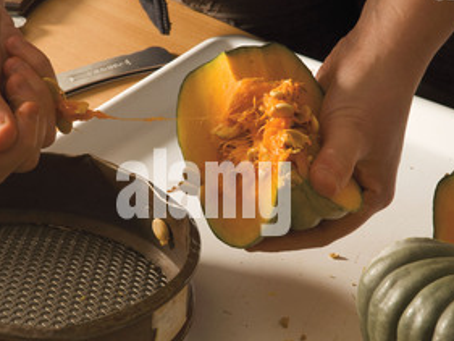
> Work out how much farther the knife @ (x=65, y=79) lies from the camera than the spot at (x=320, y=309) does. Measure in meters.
~0.226 m
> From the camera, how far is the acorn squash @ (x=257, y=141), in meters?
~1.142 m
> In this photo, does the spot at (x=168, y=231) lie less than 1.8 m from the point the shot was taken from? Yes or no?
yes
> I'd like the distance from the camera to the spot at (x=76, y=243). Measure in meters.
~1.170 m
